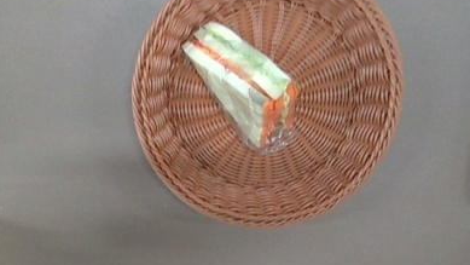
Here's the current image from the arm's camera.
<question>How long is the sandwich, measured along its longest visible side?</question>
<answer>Lengthwise, the sandwich comes in at around 166 mm.</answer>
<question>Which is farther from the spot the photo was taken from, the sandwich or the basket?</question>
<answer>Of the sandwich and the basket, the more remote from the camera is the basket.</answer>
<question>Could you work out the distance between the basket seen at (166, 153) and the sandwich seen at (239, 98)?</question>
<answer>A string stretched from the basket to the sandwich would measure 122 mm.</answer>
